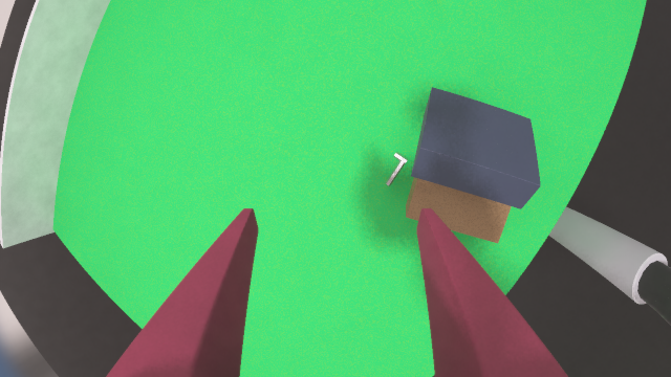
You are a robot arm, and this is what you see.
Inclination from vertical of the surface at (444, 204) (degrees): 90
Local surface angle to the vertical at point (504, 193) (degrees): 46
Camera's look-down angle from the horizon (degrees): 75
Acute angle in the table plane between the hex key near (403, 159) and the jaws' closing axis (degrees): 58
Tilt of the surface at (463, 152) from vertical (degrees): 44
